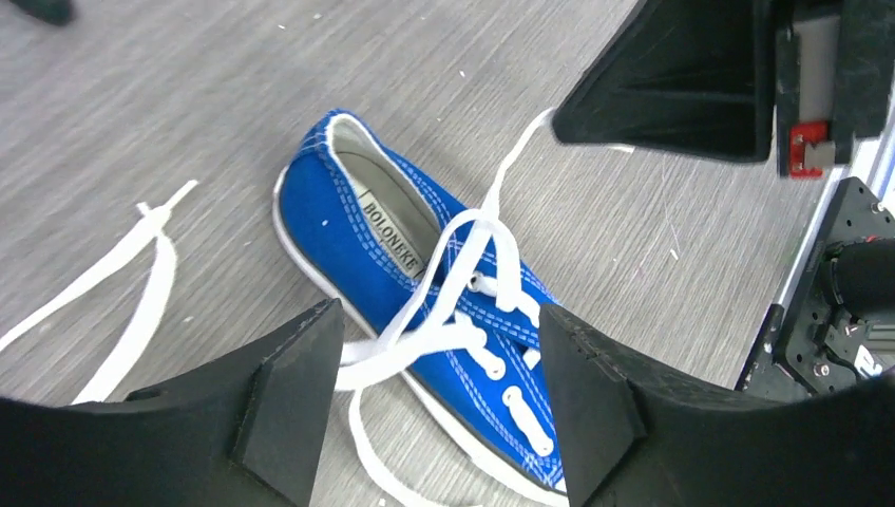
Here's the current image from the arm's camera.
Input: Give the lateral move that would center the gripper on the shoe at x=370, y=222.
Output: Left 2.9 centimeters.
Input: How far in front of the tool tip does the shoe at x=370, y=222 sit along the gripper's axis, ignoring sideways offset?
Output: 5.5 centimeters.
